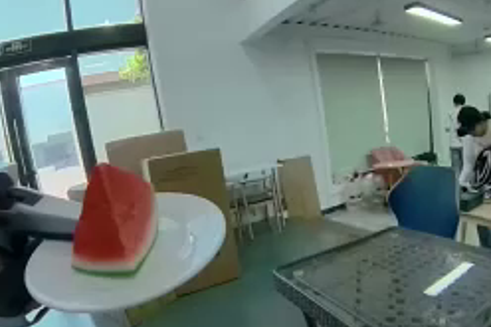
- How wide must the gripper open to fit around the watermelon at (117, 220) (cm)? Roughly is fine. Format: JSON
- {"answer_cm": 5}
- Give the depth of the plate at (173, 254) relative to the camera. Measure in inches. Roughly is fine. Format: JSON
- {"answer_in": 8}
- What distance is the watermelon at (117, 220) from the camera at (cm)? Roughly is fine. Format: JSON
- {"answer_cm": 19}
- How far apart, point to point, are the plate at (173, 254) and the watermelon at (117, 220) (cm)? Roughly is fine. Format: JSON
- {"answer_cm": 4}
